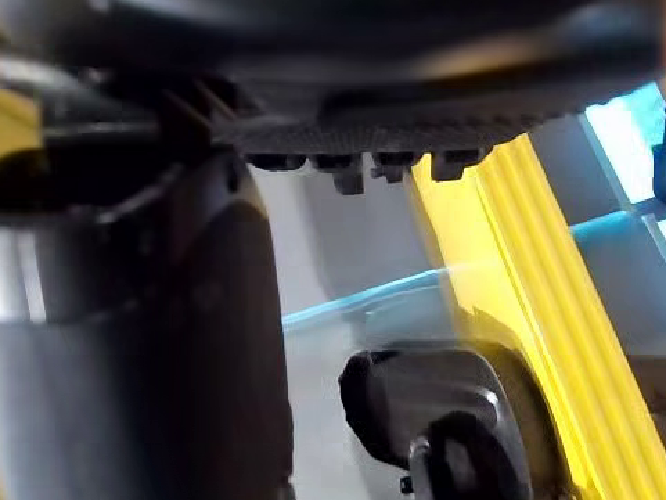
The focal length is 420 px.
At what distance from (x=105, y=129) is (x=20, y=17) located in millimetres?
15

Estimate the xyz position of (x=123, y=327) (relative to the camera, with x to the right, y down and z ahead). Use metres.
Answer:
(-0.021, 0.008, 0.042)

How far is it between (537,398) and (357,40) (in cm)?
28.6

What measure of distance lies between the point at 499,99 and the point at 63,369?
65 mm

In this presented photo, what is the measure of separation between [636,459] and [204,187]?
29.3cm

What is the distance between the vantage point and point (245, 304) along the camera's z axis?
0.062 m

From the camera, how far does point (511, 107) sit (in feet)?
0.211

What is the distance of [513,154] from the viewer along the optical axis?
27.2 cm

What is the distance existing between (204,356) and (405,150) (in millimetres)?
59

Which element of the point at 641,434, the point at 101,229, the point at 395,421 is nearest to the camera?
the point at 101,229

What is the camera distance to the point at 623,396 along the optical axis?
0.244 meters

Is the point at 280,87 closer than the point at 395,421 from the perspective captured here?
Yes

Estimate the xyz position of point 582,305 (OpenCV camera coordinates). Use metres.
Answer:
(0.151, 0.034, 0.254)

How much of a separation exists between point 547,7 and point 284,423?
7.6 cm

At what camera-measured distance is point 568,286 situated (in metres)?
0.257

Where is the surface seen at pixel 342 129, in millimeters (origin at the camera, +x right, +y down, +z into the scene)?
(2, -20, 71)

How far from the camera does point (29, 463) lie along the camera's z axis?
1.79 inches

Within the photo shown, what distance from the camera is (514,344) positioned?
294 mm

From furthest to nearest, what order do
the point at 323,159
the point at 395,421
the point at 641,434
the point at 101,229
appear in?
the point at 395,421, the point at 641,434, the point at 323,159, the point at 101,229

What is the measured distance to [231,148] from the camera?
63 millimetres

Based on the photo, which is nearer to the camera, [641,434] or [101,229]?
[101,229]

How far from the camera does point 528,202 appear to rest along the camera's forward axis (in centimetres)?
26.8

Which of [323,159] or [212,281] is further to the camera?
[323,159]
